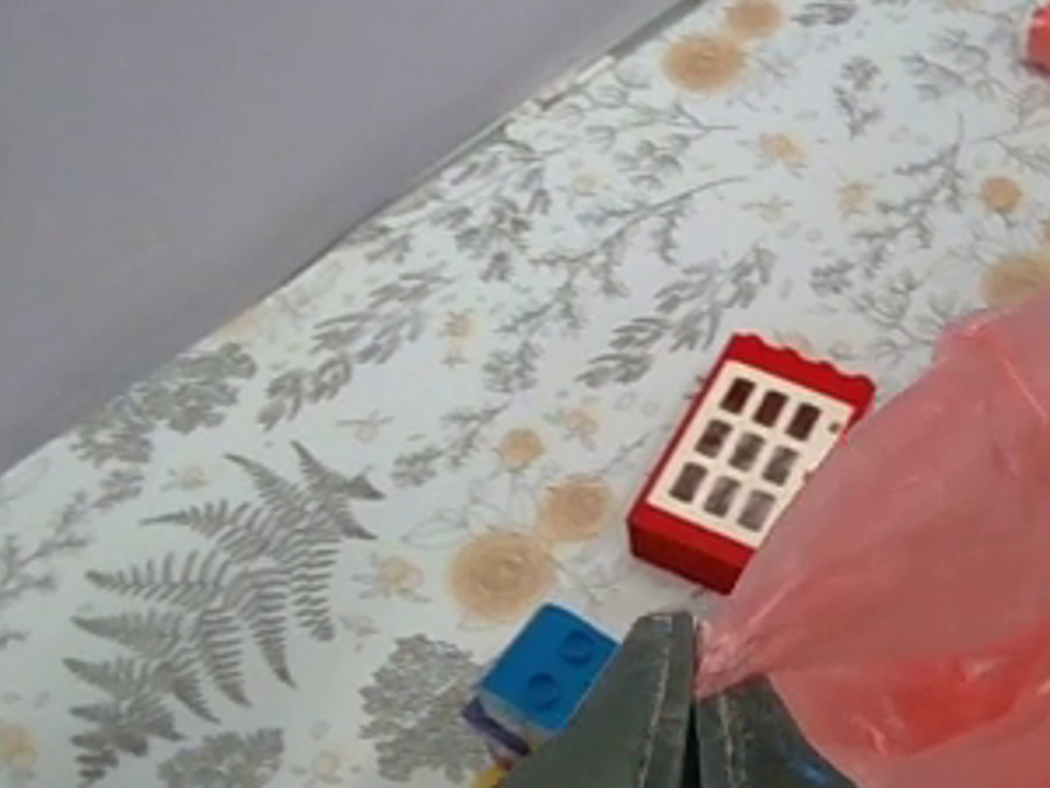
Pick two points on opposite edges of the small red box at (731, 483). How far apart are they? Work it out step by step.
Actual size ≈ 10.0 cm
Endpoints: (678, 573), (806, 359)
Apparent size = sqrt((806 - 678)^2 + (573 - 359)^2) = 249 px
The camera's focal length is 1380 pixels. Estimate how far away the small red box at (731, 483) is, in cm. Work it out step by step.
Distance = focal length * actual size / apparent size = 1380 * 10.0 / 249 = 55.4 cm
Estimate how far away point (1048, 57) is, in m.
0.663
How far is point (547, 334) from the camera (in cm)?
60.1
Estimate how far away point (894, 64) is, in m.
0.678
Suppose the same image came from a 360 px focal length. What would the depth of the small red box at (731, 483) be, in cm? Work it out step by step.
Distance = focal length * actual size / apparent size = 360 * 10.0 / 249 = 14.5 cm
